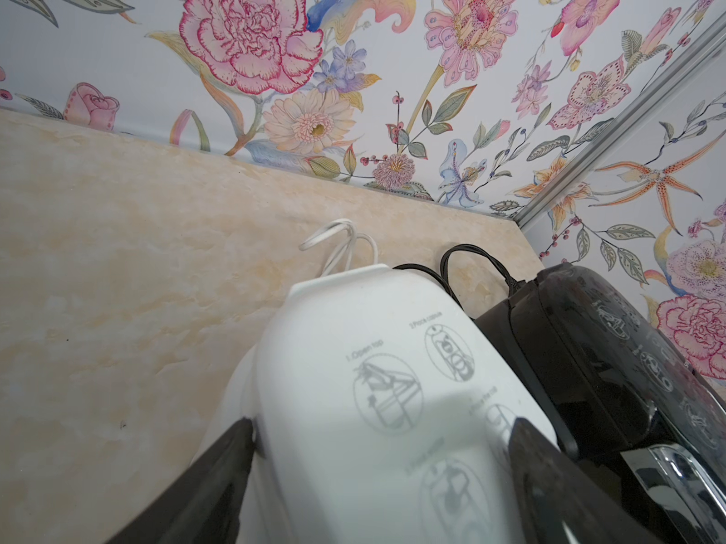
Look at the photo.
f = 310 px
### Question for the scene: gripper goes 2 inches ahead in its facing direction — is the black coffee machine at [660, 443] still beyond it?
no

### What planar move lines the claw up with the black coffee machine at [660, 443], no forward motion? No need to be exact. Say it as you would aloud.
six inches to the right and two inches down

